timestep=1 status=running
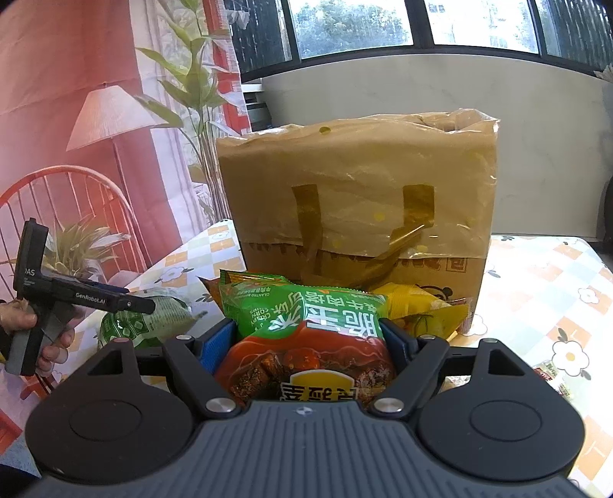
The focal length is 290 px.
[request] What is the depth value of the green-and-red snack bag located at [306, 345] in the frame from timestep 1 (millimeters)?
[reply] 97 millimeters
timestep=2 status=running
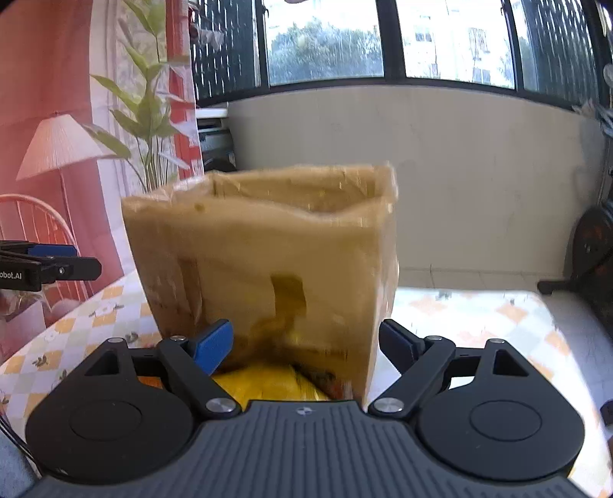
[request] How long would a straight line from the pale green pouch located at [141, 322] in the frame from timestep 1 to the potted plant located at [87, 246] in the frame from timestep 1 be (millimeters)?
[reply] 334 millimeters
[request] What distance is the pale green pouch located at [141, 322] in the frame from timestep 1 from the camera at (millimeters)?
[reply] 282 millimeters
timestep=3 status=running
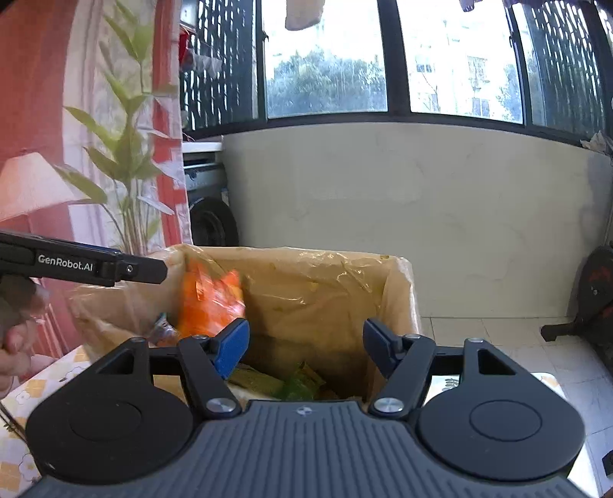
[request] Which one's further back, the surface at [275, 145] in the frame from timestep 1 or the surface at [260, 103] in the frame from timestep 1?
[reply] the surface at [260, 103] in the frame from timestep 1
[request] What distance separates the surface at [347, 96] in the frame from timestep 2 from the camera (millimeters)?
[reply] 1250 millimeters
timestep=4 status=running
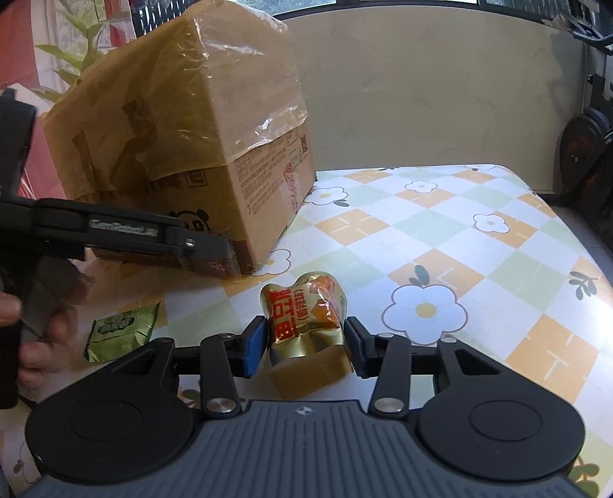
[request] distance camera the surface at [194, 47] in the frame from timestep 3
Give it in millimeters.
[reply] 1424 millimeters
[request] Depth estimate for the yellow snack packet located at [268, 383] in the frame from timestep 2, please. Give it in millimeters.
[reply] 216 millimeters
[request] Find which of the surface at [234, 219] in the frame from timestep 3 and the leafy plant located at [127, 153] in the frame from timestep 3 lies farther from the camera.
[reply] the surface at [234, 219] in the frame from timestep 3
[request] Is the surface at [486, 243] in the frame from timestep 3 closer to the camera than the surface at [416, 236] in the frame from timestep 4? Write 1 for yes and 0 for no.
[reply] 0
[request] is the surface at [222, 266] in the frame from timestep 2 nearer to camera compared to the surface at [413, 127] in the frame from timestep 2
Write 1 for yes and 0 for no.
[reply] 1
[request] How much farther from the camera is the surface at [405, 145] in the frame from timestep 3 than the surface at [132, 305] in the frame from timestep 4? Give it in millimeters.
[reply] 947 millimeters
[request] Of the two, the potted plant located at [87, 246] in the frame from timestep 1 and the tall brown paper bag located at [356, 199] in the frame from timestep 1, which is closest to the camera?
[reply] the tall brown paper bag
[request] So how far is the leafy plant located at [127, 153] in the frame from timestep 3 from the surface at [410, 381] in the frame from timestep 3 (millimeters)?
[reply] 759 millimeters
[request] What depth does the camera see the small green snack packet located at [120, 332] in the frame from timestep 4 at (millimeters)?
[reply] 182 millimeters
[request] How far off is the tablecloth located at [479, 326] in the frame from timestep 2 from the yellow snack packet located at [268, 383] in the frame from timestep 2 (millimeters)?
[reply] 340 millimeters
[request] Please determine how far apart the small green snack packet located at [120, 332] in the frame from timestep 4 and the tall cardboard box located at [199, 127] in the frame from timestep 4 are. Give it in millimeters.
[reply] 164 millimeters
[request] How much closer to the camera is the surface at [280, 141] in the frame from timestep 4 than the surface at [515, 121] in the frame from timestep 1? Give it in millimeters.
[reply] 770 millimeters
